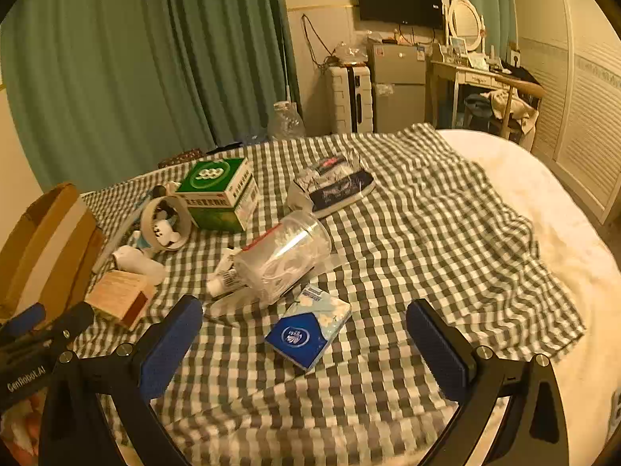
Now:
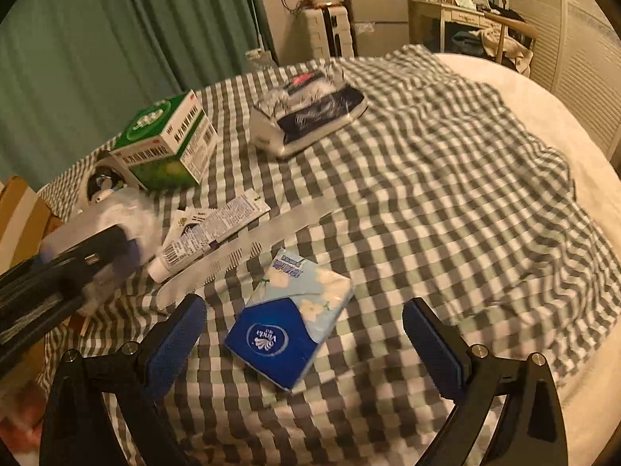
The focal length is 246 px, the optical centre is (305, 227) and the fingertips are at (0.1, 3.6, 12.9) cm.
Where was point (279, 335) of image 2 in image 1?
[304, 334]
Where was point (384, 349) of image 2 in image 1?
[369, 352]
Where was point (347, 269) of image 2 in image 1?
[348, 301]
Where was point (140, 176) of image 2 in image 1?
[195, 216]
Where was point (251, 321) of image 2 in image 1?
[285, 325]
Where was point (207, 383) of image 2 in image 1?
[244, 369]
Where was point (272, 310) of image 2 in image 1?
[300, 319]
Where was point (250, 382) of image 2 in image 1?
[277, 368]
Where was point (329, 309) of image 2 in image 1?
[336, 320]
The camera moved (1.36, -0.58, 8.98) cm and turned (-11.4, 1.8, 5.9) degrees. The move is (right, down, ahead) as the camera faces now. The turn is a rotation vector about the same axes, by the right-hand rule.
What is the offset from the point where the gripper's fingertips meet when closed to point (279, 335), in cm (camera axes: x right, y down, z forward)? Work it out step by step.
In image 1: (304, 334)
Lens distortion: small
Corrected for the turn = (304, 334) rotated by (11.4, -1.8, -5.9) degrees = (304, 280)
Shift in y = 280 - 335 = -55 px
Pixels from centre = 280 - 227 = 53 px
Depth = (focal length · move down - pixels from centre · move ahead) / shift = (246 · (-0.58) - 53 · 8.98) / (-55) = (-142.68 - 475.94) / (-55) = -618.62 / (-55) = 11.2 cm
Right of the camera ≈ -1.3 cm
Down from the camera ≈ 5.3 cm
Offset = (right, down, depth) - fingertips = (-1.3, 5.3, 11.2) - (0.1, 3.6, 12.9) = (-1.4, 1.7, -1.7) cm
Is that point where the fingertips would close? maybe
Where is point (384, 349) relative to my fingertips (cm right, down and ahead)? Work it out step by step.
In image 1: (369, 352)
Lens distortion: too large to triangulate
Depth ≈ 12.8 cm
Right of the camera ≈ 4.7 cm
Down from the camera ≈ 7.3 cm
Offset = (right, down, depth) - fingertips = (4.7, 7.3, 12.8) - (0.1, 3.6, 12.9) = (4.6, 3.7, -0.1) cm
Is that point where the fingertips would close? no
